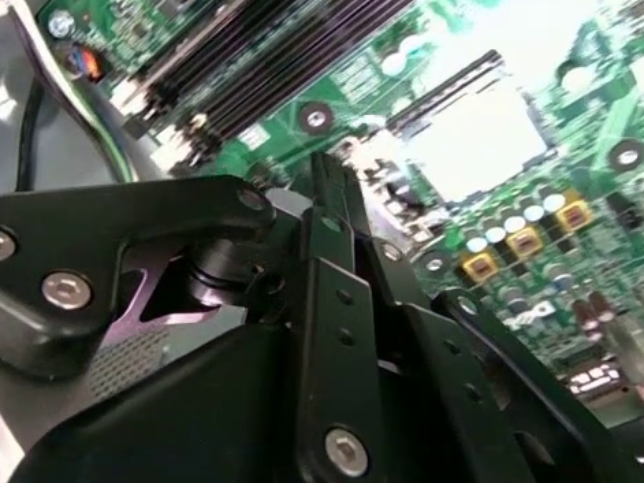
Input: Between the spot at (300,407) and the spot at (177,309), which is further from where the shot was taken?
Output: spot at (177,309)
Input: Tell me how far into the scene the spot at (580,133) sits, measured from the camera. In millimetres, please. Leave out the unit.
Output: 183
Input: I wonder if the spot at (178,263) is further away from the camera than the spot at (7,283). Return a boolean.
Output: True
